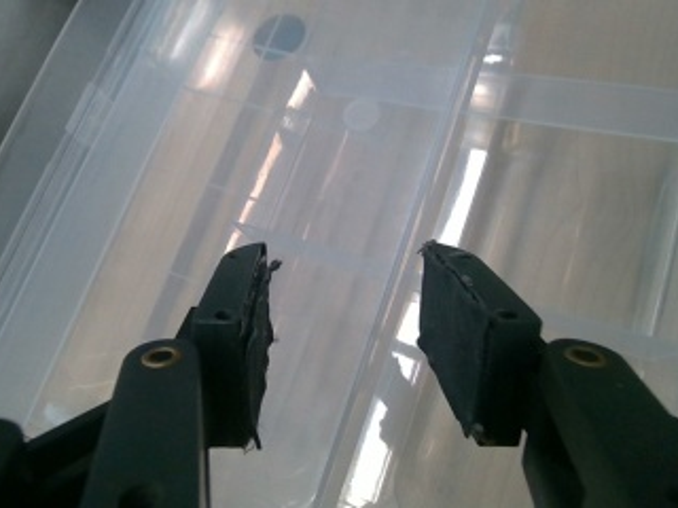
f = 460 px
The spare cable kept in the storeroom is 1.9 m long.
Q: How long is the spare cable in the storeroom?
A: 1.9 m
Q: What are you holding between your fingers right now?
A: Nothing, they're open and empty.
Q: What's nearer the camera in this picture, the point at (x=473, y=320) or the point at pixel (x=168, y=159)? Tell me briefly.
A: It's the point at (x=473, y=320).
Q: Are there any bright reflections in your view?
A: Yes, there are bright white streaks of glare on the shiny clear plastic.
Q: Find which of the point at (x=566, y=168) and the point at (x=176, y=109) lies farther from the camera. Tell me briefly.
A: The point at (x=176, y=109) is the more distant one.
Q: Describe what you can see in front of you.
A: A clear plastic container with straight dividing walls or ridges fills most of the view, over a surface that looks light brown. Two black gripper fingers with worn inner pads reach in from the bottom of the picture. A darker grey area shows at the upper left.
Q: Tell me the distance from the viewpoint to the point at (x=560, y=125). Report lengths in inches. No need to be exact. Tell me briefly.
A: Roughly 12 inches.
